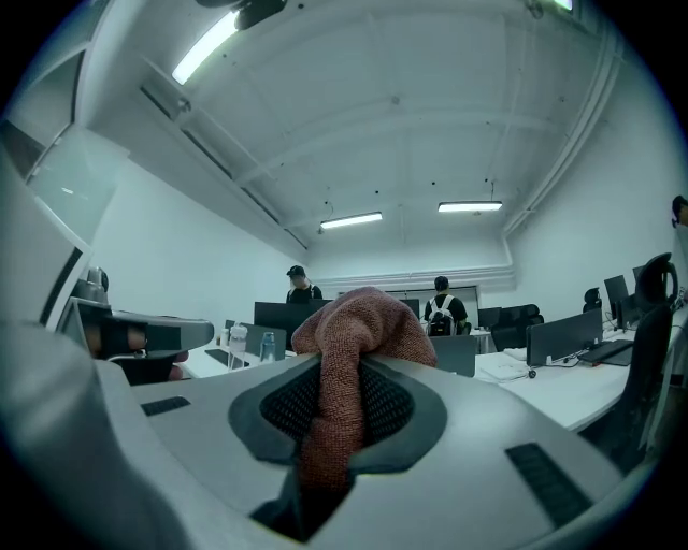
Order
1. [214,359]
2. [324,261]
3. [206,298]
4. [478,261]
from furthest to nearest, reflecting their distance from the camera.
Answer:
[324,261], [478,261], [206,298], [214,359]

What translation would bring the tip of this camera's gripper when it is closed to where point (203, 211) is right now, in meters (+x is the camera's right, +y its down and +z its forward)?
(-2.044, -0.951, 1.780)

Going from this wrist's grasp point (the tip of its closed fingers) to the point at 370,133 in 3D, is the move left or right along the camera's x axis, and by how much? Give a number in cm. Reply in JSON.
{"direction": "right", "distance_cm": 37.8}

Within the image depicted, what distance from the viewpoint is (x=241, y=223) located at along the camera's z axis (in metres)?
2.699

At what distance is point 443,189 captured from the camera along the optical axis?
2605mm

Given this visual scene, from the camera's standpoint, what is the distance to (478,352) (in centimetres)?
279.7

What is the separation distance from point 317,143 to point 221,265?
2296 millimetres

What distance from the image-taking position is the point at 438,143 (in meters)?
1.814

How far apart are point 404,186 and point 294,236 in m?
3.016

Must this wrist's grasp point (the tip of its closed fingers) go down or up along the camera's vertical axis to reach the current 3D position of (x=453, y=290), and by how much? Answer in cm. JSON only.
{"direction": "down", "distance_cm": 40.7}

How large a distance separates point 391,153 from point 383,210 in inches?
48.88

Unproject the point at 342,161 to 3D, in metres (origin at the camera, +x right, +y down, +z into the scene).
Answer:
(0.003, -1.792, 2.345)

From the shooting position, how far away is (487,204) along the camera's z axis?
2030 mm

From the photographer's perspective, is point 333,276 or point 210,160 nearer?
point 210,160

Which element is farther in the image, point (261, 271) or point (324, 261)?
point (324, 261)

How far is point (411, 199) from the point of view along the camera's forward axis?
2793 mm

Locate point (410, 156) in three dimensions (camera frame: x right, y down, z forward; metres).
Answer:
(1.066, -1.813, 2.122)

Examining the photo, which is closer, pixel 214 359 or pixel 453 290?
pixel 214 359

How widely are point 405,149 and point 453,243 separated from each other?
7.532 feet

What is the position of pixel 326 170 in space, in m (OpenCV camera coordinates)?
(-0.274, -1.748, 2.522)

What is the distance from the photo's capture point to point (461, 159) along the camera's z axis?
1.952m

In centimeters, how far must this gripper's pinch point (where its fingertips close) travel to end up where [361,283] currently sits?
378.1

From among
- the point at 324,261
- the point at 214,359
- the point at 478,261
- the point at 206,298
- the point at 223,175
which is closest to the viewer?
the point at 214,359

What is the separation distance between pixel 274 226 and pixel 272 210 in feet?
1.243

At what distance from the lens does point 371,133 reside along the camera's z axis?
1745mm

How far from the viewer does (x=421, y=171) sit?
234.5 centimetres

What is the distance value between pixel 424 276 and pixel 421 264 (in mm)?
298
